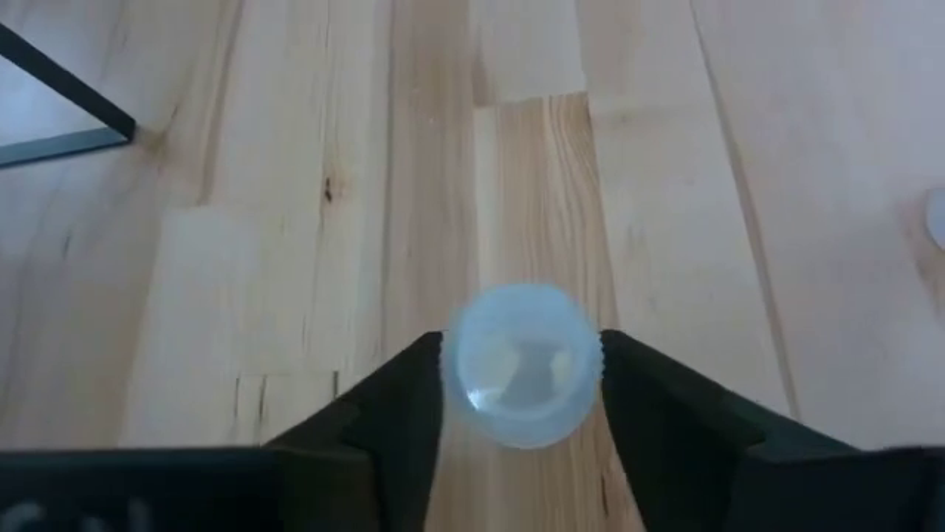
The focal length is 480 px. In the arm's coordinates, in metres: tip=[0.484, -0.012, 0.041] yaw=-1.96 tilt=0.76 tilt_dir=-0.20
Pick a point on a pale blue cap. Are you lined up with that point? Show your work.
Pale blue cap: pixel (521, 365)
Going straight down, the gripper lands at: (521, 355)
Offset right in the image ≈ 0.002 m
Offset up in the image ≈ -0.007 m
Image right, in the arm's axes = (cos(yaw), sin(yaw)) = (cos(-1.96), sin(-1.96)) = (-0.379, -0.925)
Image up, in the arm's axes = (-sin(yaw), cos(yaw)) = (0.925, -0.379)
Move = offset right × image right + offset up × image up = 0.002 × (-0.379, -0.925) + (-0.007) × (0.925, -0.379) = (-0.007, 0.001) m
New position = tip + move = (0.484, -0.012) + (-0.007, 0.001) = (0.477, -0.011) m
Distance to move = √((-0.007)² + 0.001²) = 0.007 m
Lined up (within 0.02 m)? 0.007 < 0.02, so yes
